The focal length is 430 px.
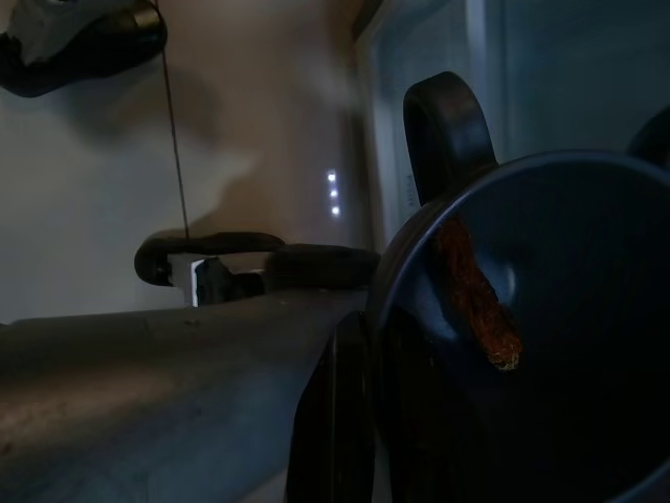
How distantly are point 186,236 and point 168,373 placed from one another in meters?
0.434

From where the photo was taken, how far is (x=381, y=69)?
0.448m

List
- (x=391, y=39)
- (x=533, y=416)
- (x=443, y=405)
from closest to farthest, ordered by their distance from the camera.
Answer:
(x=443, y=405) < (x=533, y=416) < (x=391, y=39)

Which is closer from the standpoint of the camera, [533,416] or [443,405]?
[443,405]

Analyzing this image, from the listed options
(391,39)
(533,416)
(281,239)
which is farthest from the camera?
(281,239)

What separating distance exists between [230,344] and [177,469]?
4.7 cm

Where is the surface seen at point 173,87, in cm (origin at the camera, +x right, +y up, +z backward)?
(-20.0, 19.5, -52.2)

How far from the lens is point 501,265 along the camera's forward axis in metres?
0.148

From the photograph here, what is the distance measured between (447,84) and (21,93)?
1.686 ft

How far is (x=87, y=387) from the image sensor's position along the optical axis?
127 millimetres

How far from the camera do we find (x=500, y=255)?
0.146m

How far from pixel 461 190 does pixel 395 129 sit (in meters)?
0.389

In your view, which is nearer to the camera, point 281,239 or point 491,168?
point 491,168

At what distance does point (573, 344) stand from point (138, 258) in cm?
50.0

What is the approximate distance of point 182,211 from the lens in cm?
54.2

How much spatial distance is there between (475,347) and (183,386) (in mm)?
99

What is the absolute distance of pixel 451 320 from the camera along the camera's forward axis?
0.146 m

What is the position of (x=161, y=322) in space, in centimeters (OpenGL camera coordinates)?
(-6.7, -2.9, -16.3)

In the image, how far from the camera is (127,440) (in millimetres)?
125

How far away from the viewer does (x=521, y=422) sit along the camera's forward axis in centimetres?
13.5

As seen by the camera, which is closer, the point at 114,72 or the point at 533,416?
the point at 533,416

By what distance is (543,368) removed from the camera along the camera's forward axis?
145mm

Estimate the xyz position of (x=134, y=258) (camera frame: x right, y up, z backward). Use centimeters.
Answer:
(-25.1, -1.5, -53.1)
